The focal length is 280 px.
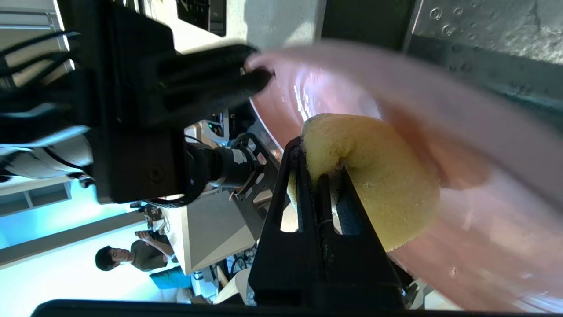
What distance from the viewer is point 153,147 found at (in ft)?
0.557

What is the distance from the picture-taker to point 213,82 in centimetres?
14.4

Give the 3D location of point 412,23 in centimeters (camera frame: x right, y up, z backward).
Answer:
(23.1, 24.0, -49.7)

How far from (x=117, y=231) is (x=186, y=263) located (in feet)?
8.305

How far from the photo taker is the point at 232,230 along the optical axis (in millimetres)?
2086

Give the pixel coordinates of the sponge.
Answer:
[374, 176]

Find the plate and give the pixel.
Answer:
(484, 220)

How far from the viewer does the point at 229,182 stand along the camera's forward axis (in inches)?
23.74

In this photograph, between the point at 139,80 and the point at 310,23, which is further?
the point at 310,23

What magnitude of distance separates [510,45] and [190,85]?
456 millimetres

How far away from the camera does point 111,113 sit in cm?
15.3

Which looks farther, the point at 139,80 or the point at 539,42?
the point at 539,42

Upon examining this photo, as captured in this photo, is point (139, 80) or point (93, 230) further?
point (93, 230)

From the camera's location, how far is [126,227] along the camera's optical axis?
369.7cm

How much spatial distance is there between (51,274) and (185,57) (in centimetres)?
429.4

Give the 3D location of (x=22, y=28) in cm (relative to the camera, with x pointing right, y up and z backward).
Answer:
(-117.6, 59.0, -127.1)

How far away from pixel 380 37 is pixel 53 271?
424.3 cm

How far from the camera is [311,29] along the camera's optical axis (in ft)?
1.361

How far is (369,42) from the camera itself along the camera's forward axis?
480mm
